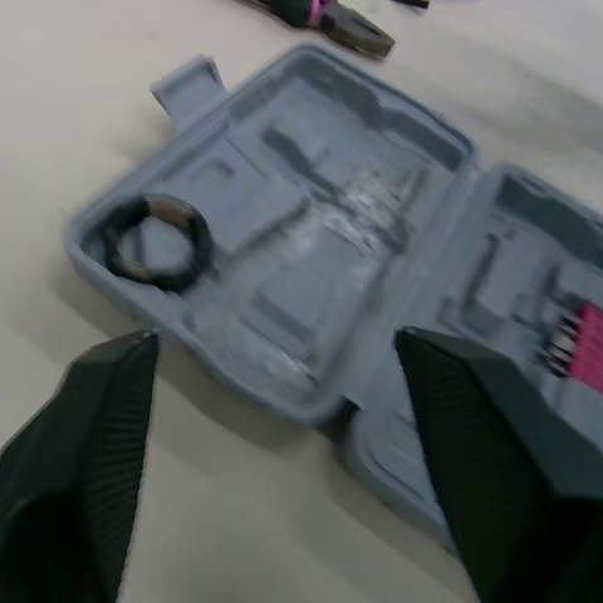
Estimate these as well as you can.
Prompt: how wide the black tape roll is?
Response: The breadth of the black tape roll is about 4.3 centimeters.

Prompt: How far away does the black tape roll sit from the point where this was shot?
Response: The black tape roll lies at roughly 20.1 centimeters from the camera.

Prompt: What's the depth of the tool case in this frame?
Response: The estimated depth of the tool case from the camera is 23.0 centimeters.

